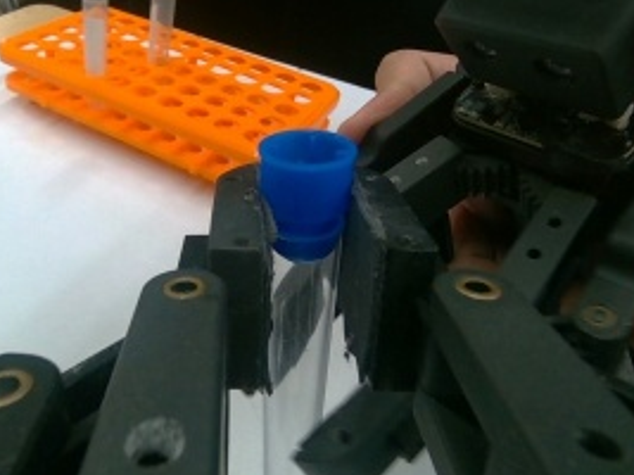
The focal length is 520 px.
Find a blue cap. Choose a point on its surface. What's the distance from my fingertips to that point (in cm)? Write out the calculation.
Where the fingertips would meet: at (293, 231), depth ≈ 11.2 cm
Blue cap: at (293, 181), depth ≈ 9.3 cm
Forward = object depth - fingertip depth = 9.3 - 11.2 = -1.9 cm
Right of the fingertips ≈ -0.2 cm
Down from the fingertips ≈ -1.0 cm
Straight-line distance = sqrt(forward^2 + right^2 + down^2) = sqrt((-1.9)^2 + (-0.2)^2 + (-1.0)^2) = 2.2 cm
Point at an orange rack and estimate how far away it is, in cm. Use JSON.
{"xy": [193, 108], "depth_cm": 34.9}
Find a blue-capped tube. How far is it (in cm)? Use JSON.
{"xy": [293, 148], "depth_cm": 10.7}
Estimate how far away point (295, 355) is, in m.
0.102
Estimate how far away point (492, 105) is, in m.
0.137
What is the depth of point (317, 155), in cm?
10.7
